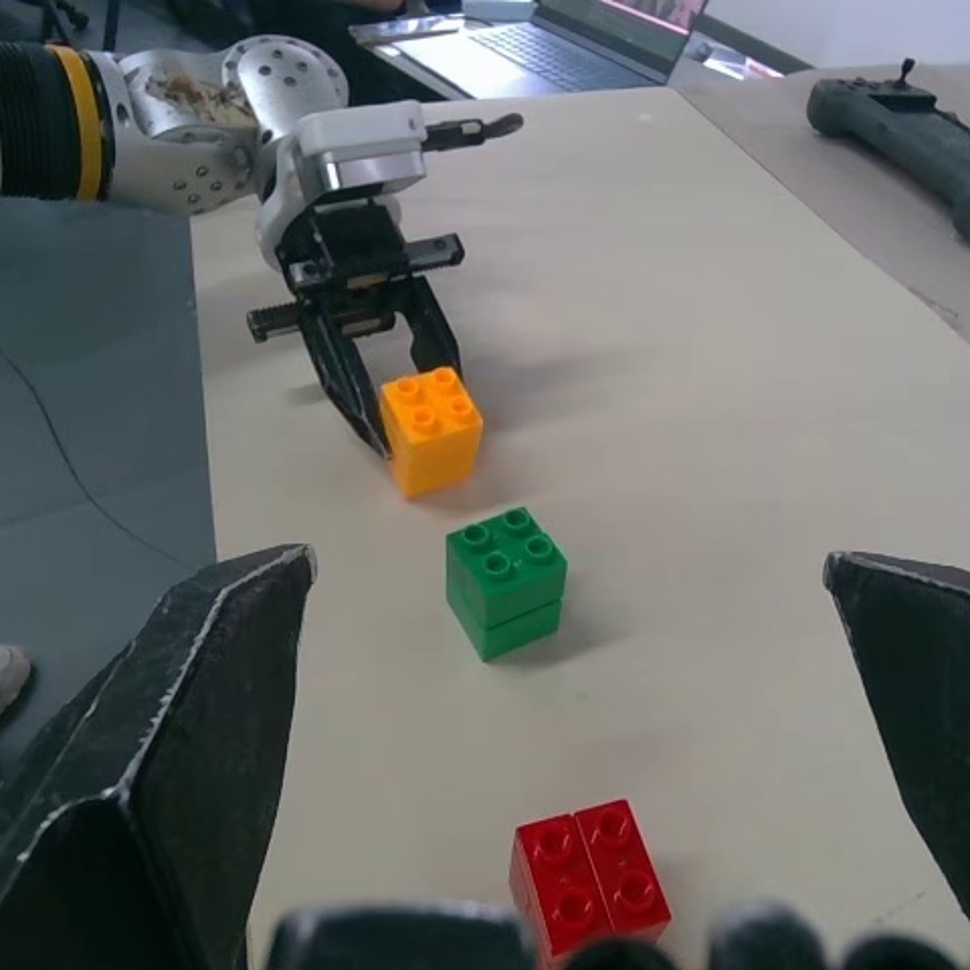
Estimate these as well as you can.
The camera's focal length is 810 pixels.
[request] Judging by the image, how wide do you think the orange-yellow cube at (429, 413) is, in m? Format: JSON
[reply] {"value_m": 0.037}
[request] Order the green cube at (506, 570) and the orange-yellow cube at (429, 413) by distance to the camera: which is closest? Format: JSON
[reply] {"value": "green cube"}
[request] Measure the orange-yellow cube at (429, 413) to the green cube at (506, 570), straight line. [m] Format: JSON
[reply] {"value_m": 0.078}
